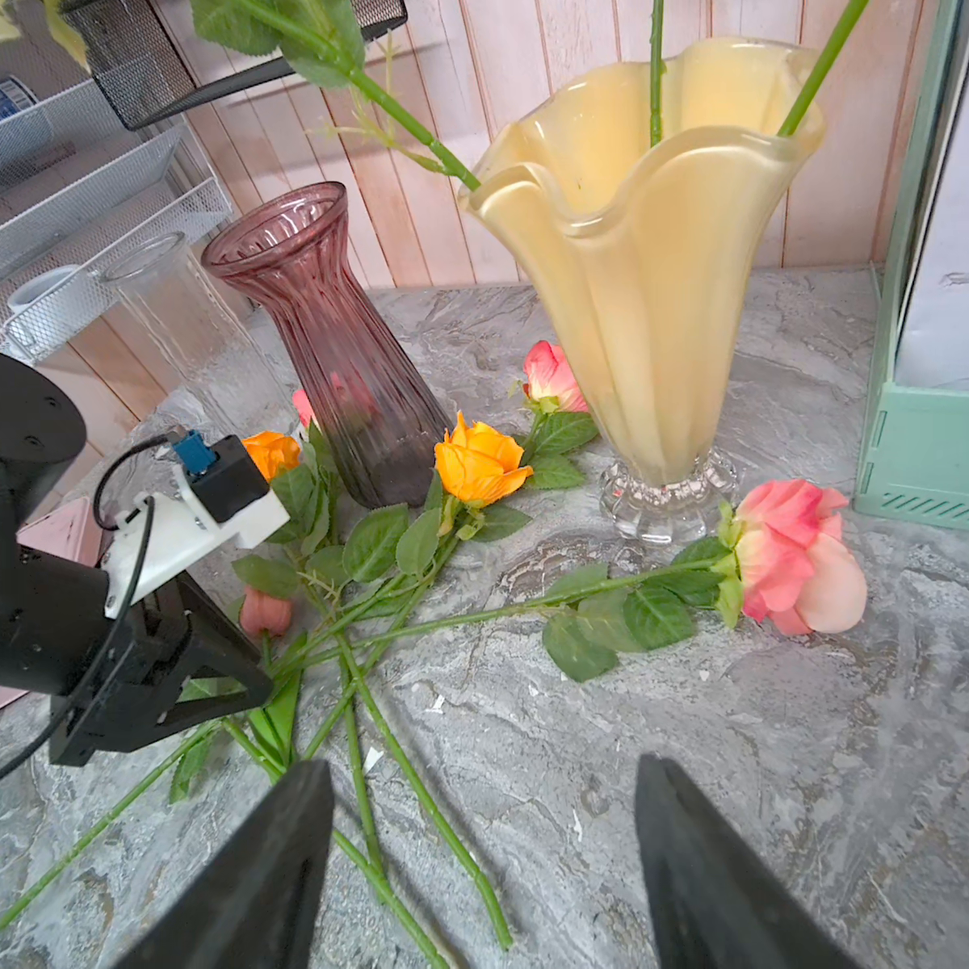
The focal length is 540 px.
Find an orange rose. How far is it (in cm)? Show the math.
Location: (483, 476)
Endpoints: (445, 440), (514, 490)
Span in the image = √((514 − 445)² + (490 − 440)²) = 85 px
Physical span ≈ 6.3 cm
Distance = focal length × physical span / span in the image = 540 × 6.3 / 85 = 40.0 cm
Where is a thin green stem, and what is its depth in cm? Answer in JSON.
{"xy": [397, 752], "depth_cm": 32.0}
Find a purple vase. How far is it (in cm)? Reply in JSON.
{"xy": [278, 257], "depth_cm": 31.0}
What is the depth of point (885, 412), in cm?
27.8
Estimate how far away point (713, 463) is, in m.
0.353
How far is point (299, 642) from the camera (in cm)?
39.6
